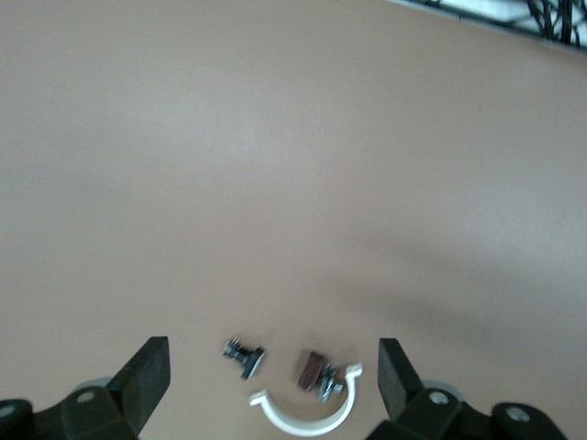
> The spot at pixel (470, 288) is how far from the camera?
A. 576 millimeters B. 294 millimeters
A.
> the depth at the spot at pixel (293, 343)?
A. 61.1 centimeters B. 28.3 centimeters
A.
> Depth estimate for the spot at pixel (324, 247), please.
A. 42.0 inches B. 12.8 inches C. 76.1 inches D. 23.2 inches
D.
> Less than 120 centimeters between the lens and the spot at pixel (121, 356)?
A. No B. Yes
B.
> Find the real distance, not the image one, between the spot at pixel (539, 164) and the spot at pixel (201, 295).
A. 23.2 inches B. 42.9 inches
A.
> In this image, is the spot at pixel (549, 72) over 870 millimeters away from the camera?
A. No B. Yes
A.
